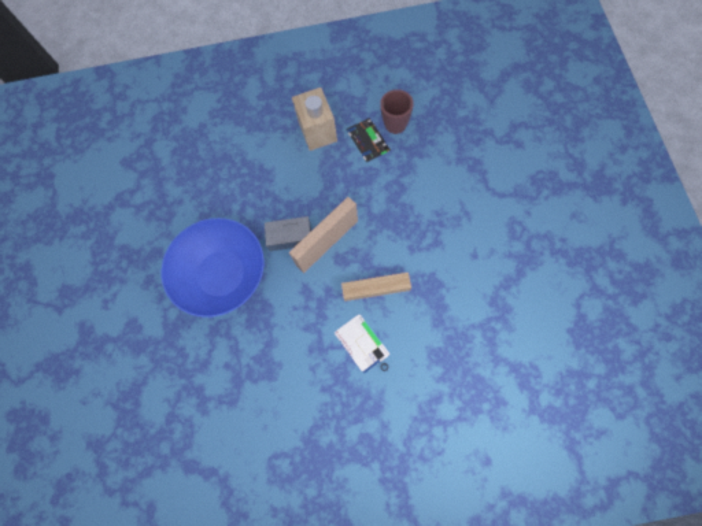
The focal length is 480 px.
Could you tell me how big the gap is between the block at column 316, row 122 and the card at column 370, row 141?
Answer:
2.5 centimetres
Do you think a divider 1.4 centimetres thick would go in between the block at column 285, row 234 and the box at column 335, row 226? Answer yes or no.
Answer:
No
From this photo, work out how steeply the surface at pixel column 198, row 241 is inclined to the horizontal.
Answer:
41 degrees
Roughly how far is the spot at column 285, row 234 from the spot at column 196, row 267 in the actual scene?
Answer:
17.3 centimetres
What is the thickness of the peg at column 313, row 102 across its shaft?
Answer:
2.9 centimetres
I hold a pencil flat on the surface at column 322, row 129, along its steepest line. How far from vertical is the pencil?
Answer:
1 degree
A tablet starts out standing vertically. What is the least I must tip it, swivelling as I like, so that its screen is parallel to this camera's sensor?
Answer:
71 degrees
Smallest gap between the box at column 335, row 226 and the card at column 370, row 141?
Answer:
11.4 centimetres
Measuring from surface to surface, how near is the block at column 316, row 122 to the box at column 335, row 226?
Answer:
15.7 centimetres
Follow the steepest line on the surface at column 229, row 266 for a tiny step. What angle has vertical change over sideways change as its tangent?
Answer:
0 degrees
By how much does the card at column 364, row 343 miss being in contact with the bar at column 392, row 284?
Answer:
2.8 centimetres
